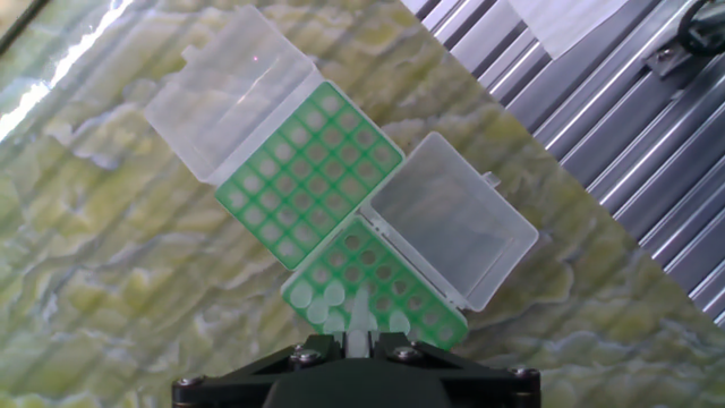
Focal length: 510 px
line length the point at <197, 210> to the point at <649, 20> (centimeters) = 49.2
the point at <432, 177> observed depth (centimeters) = 51.9
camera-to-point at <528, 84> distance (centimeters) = 51.8
